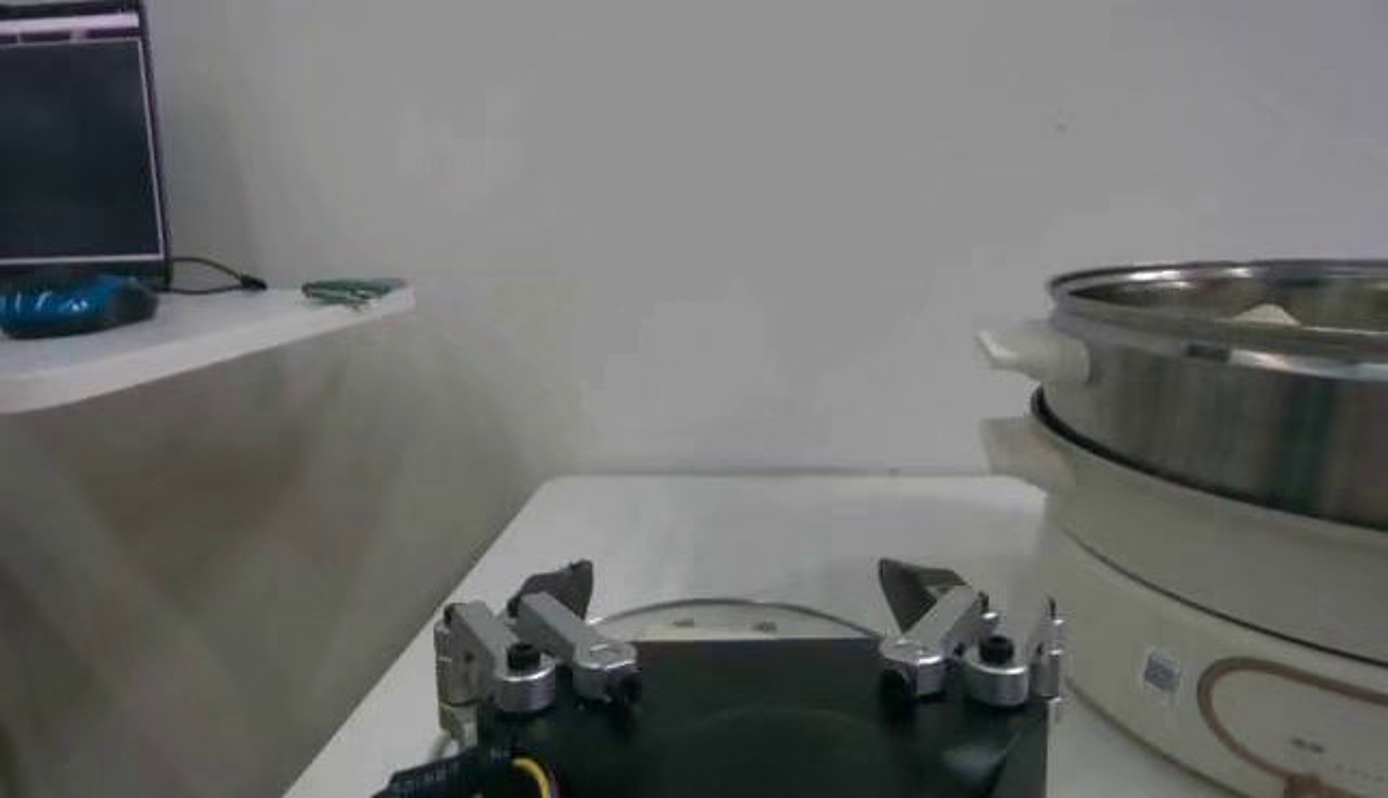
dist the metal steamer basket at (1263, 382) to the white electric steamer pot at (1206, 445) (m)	0.034
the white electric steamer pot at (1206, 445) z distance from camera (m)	0.296
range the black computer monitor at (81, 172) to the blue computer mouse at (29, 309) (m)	0.347
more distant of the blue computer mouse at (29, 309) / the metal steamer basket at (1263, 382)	blue computer mouse
